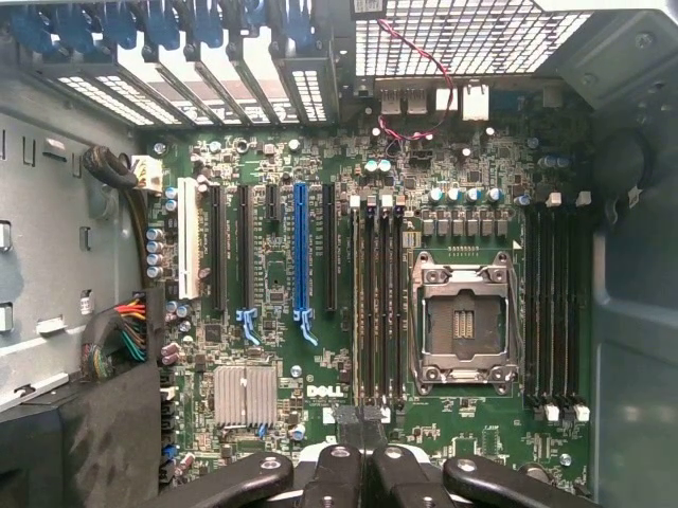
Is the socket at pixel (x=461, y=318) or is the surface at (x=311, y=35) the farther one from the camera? The socket at pixel (x=461, y=318) lies farther out.
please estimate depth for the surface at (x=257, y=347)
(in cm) Roughly 31.1 cm.
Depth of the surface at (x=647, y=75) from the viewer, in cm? About 20.5 cm from the camera.
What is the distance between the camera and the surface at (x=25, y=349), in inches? I'd estimate 8.2 in.
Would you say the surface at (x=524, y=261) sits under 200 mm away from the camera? Nope.
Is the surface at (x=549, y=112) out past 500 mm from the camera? Nope.
